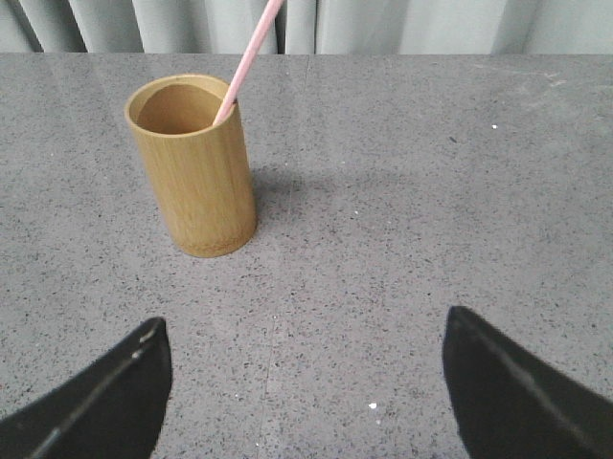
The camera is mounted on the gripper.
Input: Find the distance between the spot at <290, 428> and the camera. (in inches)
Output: 12 inches
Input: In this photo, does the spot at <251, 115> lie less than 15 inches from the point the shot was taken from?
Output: nope
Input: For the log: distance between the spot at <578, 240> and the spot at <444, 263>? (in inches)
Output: 5 inches
